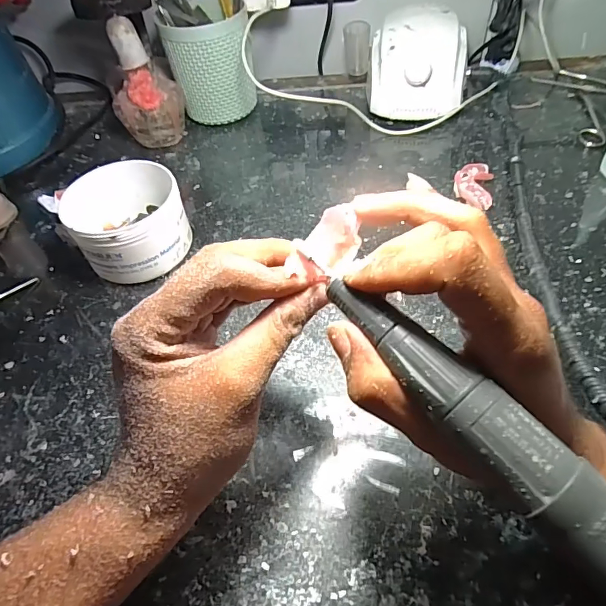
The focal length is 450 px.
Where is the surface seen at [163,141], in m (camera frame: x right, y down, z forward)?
(-0.156, -0.180, 0.500)

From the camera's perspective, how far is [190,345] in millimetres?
195

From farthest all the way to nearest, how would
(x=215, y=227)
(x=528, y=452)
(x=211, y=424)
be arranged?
(x=215, y=227) → (x=211, y=424) → (x=528, y=452)

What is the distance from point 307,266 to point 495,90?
1.461ft

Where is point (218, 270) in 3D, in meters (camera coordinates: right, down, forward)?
(-0.034, -0.013, 0.183)

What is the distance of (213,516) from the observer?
0.258m

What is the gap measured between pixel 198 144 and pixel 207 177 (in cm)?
6.7

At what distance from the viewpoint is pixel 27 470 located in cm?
28.6

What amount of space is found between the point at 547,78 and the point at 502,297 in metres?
0.523

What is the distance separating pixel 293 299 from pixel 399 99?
14.32 inches

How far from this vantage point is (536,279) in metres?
0.317

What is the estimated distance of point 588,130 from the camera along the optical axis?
0.461 metres

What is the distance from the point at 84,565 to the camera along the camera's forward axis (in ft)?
0.620

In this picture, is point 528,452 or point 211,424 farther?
point 211,424

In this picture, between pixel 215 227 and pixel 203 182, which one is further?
pixel 203 182

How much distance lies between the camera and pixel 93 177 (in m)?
0.372

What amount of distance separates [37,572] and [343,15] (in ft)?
2.009

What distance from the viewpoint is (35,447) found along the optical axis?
0.968 feet

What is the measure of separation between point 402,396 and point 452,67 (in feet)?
1.372

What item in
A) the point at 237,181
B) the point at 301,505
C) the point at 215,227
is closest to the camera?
the point at 301,505

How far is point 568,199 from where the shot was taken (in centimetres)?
40.3

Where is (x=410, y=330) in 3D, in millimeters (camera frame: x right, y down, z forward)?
(42, 11, 176)
